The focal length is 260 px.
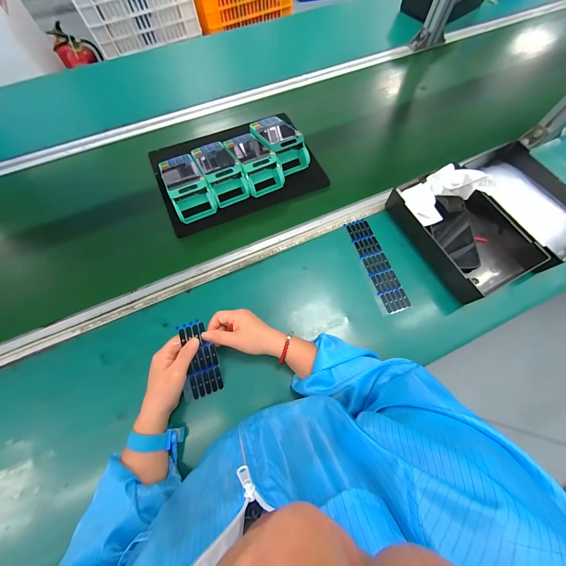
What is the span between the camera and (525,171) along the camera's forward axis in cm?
59.1

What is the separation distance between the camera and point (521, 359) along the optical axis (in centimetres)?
140.1

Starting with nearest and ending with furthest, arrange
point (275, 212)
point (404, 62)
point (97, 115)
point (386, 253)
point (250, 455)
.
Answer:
point (250, 455) → point (386, 253) → point (275, 212) → point (404, 62) → point (97, 115)

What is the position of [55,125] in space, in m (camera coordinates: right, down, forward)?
(-0.910, -0.629, 1.039)

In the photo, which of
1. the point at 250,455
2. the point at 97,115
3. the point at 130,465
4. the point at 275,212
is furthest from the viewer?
the point at 97,115

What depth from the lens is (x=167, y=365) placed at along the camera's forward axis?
14.65 inches

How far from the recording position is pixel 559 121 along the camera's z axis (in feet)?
1.94

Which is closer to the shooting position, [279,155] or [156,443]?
[156,443]

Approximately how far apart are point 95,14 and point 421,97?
1348 millimetres

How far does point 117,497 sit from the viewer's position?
308 mm

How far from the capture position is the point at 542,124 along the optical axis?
619mm

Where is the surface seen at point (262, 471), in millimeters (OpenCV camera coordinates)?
(-19, 173, 238)

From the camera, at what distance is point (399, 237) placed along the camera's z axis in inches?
20.69

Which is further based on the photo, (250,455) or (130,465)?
(130,465)

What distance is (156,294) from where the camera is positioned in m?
0.49

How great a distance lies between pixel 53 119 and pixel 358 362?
1.43m

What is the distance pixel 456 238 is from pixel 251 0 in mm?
1597

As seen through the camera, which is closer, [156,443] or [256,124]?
[156,443]

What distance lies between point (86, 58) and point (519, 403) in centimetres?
294.0

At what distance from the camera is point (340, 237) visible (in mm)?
534

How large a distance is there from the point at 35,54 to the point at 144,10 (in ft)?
2.04

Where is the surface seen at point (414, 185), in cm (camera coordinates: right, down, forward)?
(27.1, -20.1, 53.7)

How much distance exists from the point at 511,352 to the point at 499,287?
1.33 meters
